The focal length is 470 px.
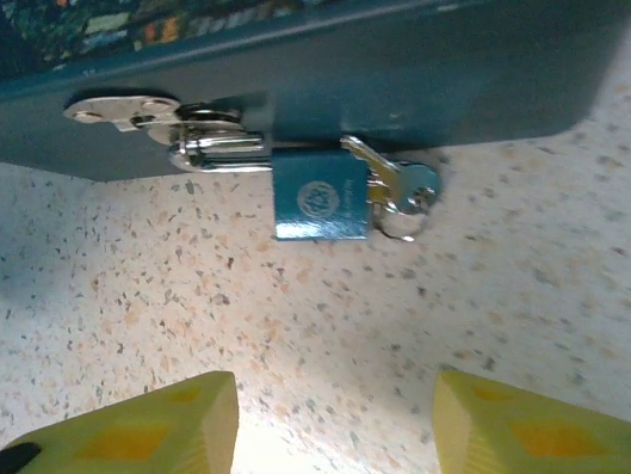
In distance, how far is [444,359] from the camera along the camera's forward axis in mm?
120

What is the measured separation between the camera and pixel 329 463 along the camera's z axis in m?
0.131

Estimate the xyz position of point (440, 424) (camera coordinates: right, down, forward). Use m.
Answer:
(0.024, 0.036, 0.090)

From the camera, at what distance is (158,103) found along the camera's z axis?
0.258ft

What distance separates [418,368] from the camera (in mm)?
123

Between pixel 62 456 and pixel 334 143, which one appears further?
pixel 334 143

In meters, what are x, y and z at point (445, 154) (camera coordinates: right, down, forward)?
(0.035, -0.022, 0.123)

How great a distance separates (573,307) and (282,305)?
0.077 metres

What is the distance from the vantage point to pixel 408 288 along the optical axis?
0.125m

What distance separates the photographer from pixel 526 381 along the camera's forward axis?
11.2cm

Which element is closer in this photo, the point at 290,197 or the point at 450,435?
the point at 450,435

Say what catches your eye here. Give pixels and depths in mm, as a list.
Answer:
- box [481, 63]: 68 mm
- padlock [320, 201]: 119 mm
- hasp [124, 110]: 82 mm

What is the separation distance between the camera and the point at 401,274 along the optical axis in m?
0.126

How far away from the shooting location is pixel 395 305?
0.126 m

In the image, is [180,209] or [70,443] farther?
[180,209]

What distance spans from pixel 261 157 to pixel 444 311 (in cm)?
6.3

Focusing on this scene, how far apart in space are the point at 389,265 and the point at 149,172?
8.4 centimetres
